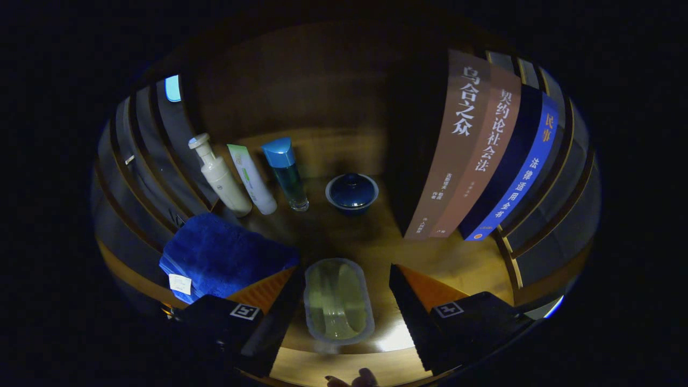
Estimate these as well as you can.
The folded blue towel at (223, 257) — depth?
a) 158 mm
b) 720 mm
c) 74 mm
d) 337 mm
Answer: a
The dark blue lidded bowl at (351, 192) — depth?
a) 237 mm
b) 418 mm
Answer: a
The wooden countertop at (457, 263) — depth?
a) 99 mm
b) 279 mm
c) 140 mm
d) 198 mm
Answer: d
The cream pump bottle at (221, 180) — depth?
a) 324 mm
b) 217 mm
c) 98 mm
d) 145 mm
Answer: b
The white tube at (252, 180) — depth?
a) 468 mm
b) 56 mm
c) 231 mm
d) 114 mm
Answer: c
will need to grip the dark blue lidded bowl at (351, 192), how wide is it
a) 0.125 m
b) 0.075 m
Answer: b
